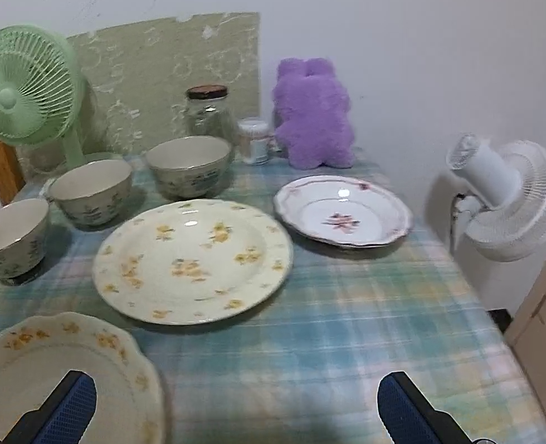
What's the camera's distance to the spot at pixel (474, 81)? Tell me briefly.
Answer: The spot at pixel (474, 81) is at a depth of 674 millimeters.
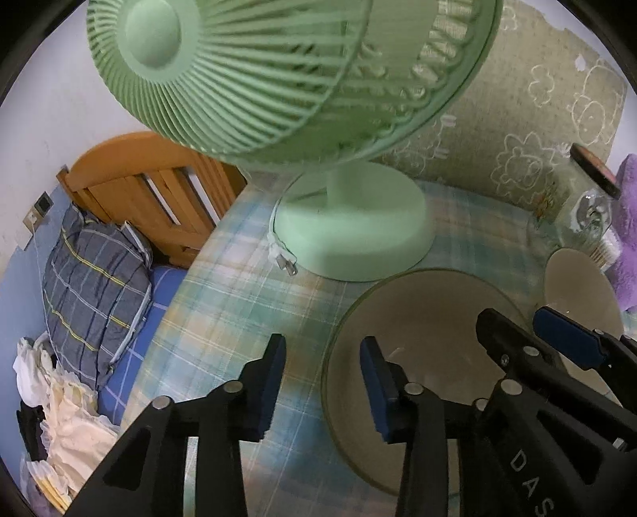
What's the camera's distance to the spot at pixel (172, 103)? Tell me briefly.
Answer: The spot at pixel (172, 103) is at a depth of 71 millimeters.
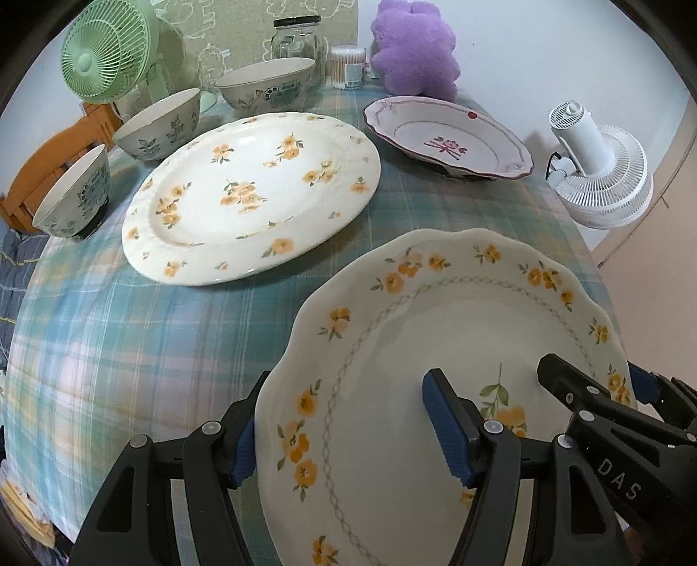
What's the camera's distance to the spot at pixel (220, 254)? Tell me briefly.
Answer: The spot at pixel (220, 254) is at a depth of 129 millimeters.
